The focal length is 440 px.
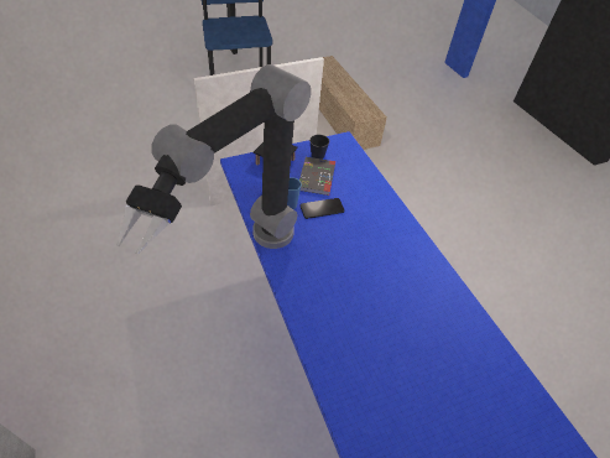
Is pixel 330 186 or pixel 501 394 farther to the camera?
pixel 330 186

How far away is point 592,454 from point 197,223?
1846mm

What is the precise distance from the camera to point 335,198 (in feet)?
5.415

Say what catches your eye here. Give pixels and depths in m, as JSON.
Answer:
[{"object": "book", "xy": [317, 176], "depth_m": 1.707}, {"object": "phone", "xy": [322, 208], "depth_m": 1.613}]

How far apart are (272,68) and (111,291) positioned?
4.711ft

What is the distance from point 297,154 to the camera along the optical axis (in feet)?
5.966

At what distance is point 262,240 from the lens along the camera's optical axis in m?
1.466

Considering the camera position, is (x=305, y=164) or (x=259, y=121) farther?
(x=305, y=164)

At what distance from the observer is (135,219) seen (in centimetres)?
103.1

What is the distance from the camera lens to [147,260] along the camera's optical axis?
2.168m

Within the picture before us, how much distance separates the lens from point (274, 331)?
1971 millimetres

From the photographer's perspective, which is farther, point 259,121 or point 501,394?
point 501,394

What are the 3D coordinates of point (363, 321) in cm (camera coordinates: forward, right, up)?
(133.5, 17.1, -27.2)

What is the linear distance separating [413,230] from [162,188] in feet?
2.997

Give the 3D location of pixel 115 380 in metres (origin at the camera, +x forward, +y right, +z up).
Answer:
(1.776, -0.770, -0.616)

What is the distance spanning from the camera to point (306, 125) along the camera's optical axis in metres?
2.272

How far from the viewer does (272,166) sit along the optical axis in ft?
4.118

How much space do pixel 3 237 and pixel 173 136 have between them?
1.717 metres
